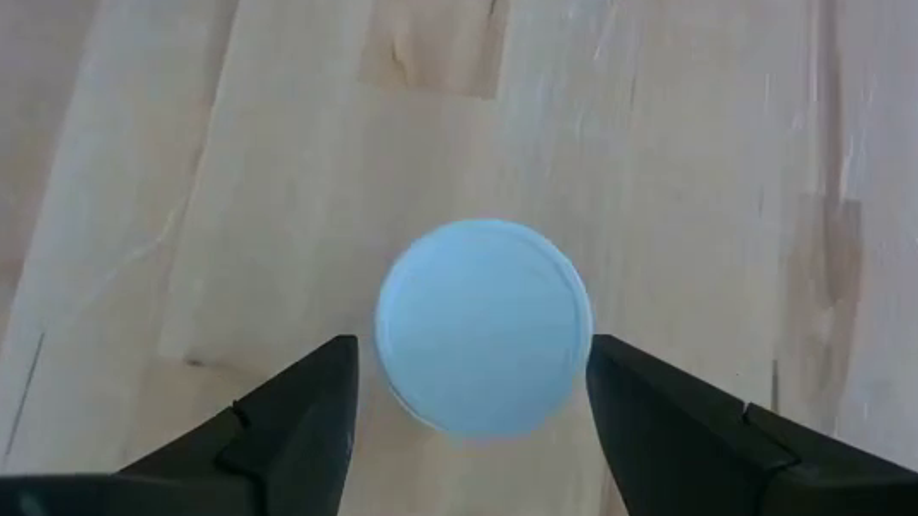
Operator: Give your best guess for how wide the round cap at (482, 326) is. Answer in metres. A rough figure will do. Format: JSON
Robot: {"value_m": 0.03}
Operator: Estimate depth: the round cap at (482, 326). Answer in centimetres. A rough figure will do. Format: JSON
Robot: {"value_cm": 9}
